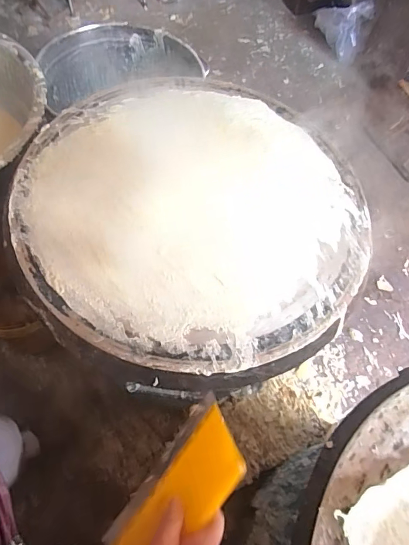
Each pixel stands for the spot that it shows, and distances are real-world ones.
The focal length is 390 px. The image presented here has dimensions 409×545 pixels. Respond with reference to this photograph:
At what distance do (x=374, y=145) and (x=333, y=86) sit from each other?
0.481 meters

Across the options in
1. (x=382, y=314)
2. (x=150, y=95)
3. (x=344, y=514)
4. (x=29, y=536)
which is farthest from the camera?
(x=382, y=314)

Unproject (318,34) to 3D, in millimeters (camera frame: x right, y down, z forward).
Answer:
(638, -1337, 2100)

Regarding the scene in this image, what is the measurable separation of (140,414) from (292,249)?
783 millimetres

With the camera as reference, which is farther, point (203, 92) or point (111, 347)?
point (203, 92)

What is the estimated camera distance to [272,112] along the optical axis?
0.831 meters

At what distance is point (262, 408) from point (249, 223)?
0.622 meters

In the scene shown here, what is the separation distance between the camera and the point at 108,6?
7.252ft

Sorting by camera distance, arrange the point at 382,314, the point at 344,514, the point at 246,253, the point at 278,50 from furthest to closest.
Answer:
the point at 278,50
the point at 382,314
the point at 246,253
the point at 344,514

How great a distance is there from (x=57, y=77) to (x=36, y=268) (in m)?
0.959

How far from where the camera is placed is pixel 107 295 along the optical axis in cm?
59.3

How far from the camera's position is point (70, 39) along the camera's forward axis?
1244 mm

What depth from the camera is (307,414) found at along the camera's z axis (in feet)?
3.624

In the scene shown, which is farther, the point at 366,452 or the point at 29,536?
the point at 29,536

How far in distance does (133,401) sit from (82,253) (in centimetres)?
72.5

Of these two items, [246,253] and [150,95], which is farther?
[150,95]

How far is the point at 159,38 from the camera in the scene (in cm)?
128.3

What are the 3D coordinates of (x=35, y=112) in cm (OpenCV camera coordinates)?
(-36.4, -34.6, 80.5)

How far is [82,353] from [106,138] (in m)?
0.409

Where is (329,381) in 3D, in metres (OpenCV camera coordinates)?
(0.405, 0.350, 1.340)

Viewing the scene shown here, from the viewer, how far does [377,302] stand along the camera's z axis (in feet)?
4.926

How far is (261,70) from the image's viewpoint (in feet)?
6.899

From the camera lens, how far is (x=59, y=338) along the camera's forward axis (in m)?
0.597
